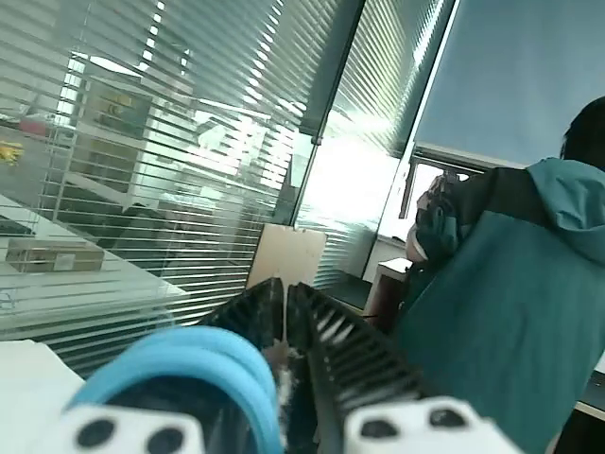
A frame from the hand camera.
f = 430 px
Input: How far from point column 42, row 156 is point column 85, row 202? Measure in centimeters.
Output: ~11.5 centimeters
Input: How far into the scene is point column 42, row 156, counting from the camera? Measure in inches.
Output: ~26.8 inches
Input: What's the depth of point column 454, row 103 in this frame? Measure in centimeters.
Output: ~196.8 centimeters
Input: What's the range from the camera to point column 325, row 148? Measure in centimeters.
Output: ~140.0 centimeters
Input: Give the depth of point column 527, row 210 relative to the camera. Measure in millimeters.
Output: ~911 millimeters
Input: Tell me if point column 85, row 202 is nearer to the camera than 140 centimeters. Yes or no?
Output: yes
